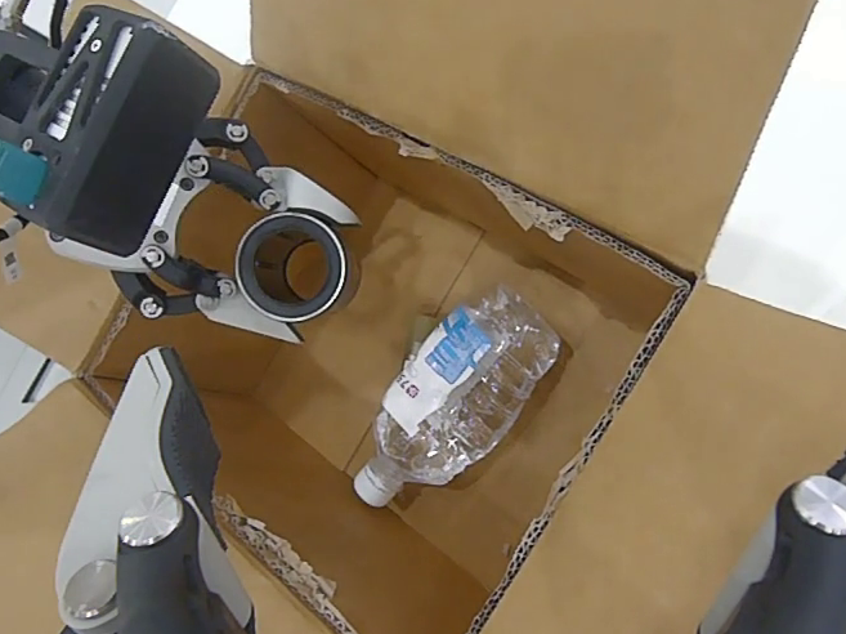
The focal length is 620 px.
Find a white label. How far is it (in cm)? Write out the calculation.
Position in the image: (459, 345)
Edge pixels: (391, 416), (478, 326)
Apparent size = √((478 - 391)² + (416 - 326)²) = 125 px
Real size ≈ 8.9 cm
Depth = focal length · real size / apparent size = 620 · 8.9 / 125 = 44.1 cm
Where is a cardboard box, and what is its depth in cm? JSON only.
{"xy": [533, 94], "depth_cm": 28.0}
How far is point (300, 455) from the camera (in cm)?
47.0
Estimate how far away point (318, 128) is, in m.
0.440
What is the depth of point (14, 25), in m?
0.244
